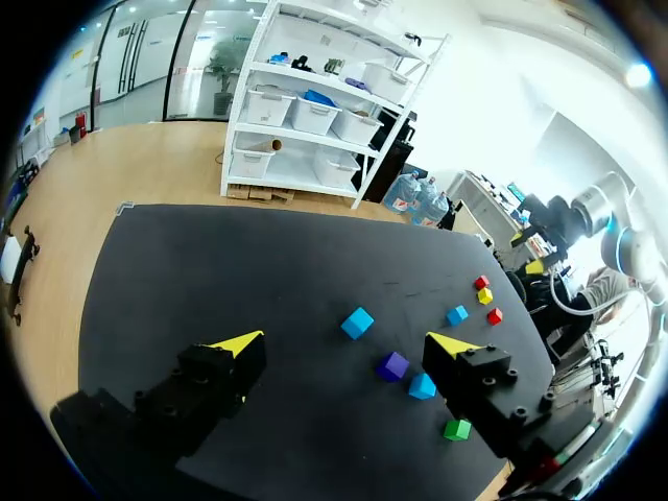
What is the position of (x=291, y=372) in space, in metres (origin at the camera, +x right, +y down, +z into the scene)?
(-0.064, 0.143, 0.237)

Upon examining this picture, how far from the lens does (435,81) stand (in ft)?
4.888

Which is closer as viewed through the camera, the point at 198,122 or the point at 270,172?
the point at 270,172

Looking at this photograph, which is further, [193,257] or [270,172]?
[270,172]

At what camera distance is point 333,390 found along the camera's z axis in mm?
240

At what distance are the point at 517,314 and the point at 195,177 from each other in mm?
2103

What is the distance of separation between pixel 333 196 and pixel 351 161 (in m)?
0.374

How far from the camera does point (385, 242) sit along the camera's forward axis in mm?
495

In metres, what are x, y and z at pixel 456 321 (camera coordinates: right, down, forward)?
(0.230, 0.136, 0.392)

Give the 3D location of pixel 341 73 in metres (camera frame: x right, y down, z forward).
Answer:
(-0.016, -1.390, 1.257)

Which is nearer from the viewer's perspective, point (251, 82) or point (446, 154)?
point (251, 82)

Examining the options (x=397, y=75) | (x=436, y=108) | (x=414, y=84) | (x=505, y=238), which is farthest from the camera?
(x=505, y=238)

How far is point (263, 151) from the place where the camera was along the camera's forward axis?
127.3 cm

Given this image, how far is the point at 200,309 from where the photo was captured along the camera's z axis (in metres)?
0.233

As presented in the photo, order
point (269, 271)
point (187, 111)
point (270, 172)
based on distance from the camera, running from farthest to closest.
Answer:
point (187, 111), point (270, 172), point (269, 271)

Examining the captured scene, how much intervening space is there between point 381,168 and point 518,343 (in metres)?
1.726

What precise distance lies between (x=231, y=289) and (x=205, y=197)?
1.383 metres

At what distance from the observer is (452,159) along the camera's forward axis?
2.217 meters

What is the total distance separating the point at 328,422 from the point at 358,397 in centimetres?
5.5

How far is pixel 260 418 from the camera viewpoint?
0.182 meters

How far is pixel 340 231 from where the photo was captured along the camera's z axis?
1.492ft

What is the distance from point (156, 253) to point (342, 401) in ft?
1.112

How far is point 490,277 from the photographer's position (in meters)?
0.630
